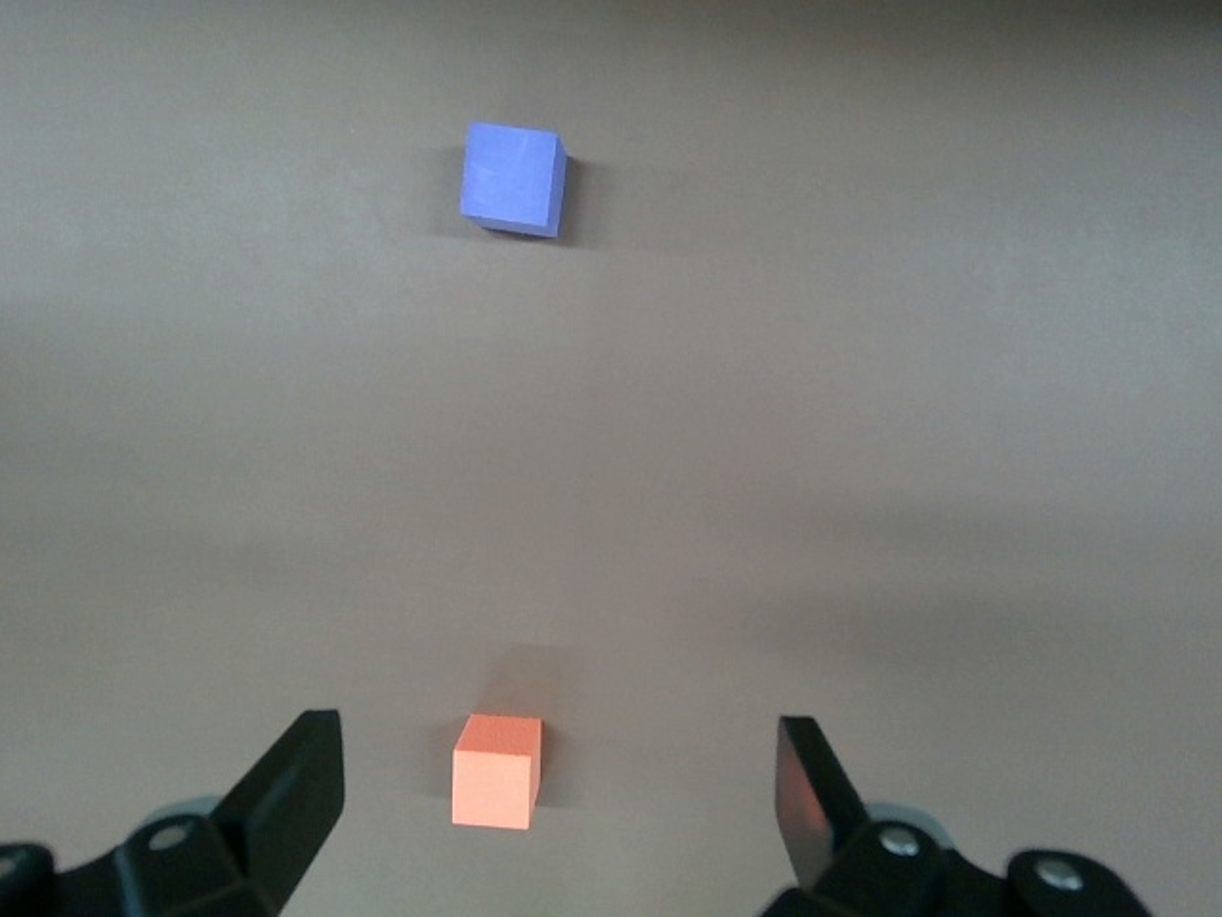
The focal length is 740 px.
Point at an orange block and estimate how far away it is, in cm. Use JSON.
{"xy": [499, 753], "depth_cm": 57.0}
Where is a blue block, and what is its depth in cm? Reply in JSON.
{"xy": [516, 163], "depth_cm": 48.9}
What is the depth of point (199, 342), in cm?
57.5
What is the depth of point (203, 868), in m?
0.10
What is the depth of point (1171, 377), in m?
0.56
